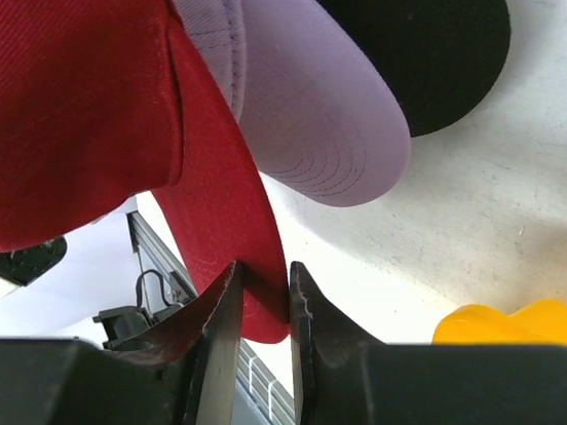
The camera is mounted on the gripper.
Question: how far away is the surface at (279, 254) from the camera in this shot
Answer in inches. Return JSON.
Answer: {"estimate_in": 5}

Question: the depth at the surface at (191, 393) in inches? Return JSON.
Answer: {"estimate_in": 3}

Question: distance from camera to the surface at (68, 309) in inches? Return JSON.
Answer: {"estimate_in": 33}

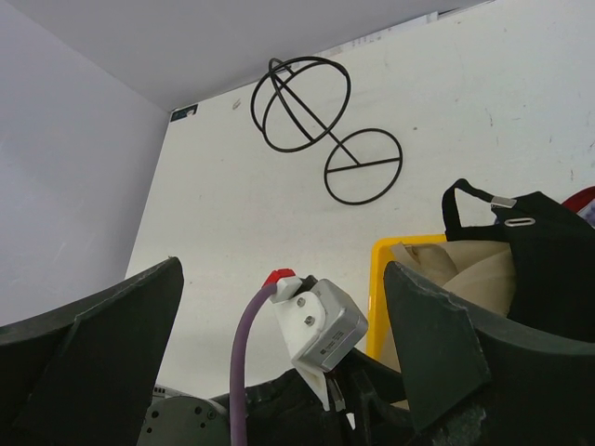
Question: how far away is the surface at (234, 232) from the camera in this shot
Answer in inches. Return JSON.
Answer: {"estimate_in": 29}

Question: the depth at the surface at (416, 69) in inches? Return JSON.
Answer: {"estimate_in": 25}

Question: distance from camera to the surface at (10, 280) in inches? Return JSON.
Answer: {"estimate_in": 30}

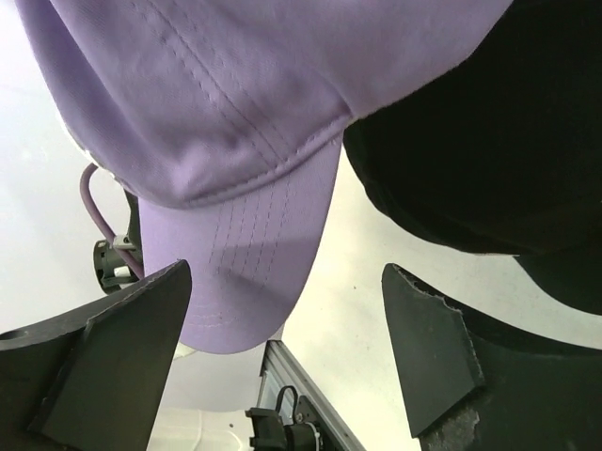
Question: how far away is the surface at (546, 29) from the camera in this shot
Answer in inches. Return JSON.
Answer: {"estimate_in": 6}

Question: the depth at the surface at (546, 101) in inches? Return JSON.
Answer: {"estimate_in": 6}

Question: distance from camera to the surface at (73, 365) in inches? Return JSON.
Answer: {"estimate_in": 3}

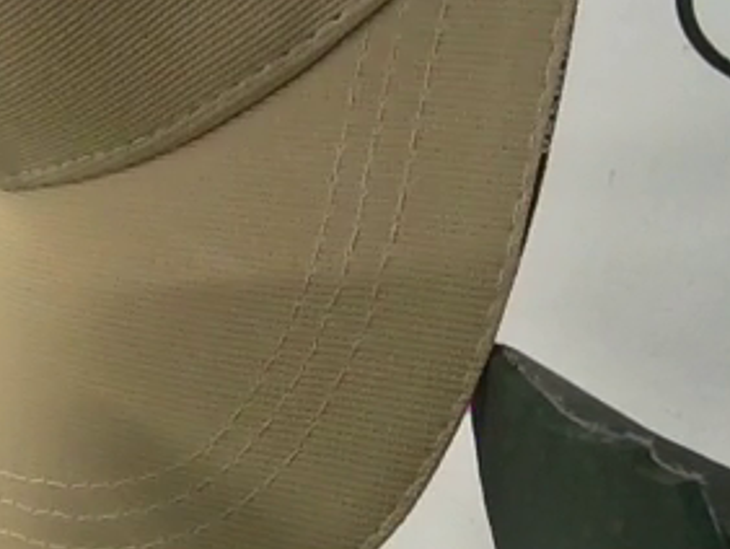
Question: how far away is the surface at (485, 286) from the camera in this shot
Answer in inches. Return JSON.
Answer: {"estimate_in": 5}

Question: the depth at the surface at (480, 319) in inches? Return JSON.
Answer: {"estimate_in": 5}

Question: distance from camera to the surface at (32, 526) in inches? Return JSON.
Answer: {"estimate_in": 6}

